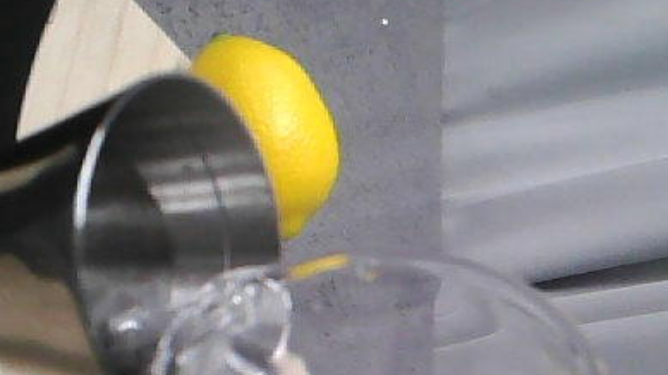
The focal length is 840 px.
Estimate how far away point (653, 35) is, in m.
0.751
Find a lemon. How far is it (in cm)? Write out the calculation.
Position in the image: (270, 88)
Endpoints: (230, 35), (323, 204)
Apparent size = √((323 - 230)² + (204 - 35)²) = 193 px
Actual size ≈ 8.0 cm
Distance = focal length × actual size / apparent size = 840 × 8.0 / 193 = 34.8 cm
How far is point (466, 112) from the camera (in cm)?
81.6
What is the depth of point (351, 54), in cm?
61.9
